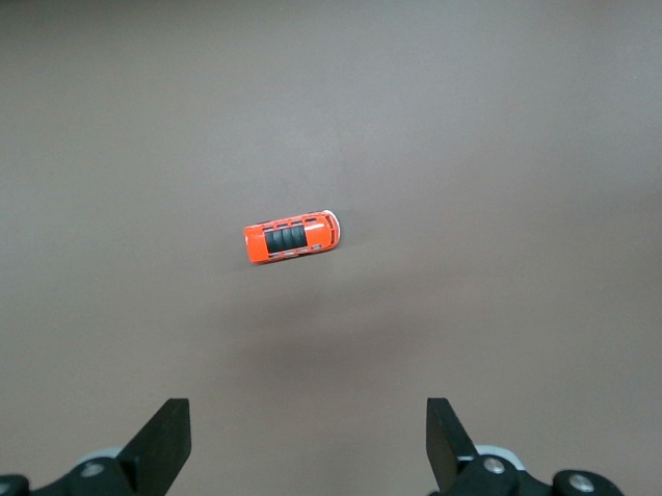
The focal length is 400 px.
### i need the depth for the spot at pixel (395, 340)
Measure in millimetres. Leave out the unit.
571

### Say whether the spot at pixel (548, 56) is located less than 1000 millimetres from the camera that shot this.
Yes.

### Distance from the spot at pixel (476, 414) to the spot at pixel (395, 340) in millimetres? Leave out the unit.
167

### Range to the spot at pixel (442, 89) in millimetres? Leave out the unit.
530

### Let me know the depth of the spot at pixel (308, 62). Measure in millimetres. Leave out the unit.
524

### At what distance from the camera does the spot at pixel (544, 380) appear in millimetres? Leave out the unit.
580

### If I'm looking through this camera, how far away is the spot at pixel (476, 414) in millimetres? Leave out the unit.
585

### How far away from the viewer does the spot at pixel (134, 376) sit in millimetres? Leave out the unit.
574

